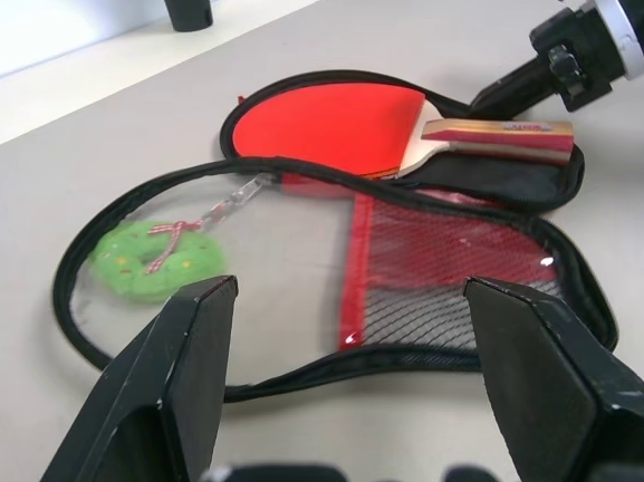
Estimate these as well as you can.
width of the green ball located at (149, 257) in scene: 7.9 cm
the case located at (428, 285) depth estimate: 22.6 cm
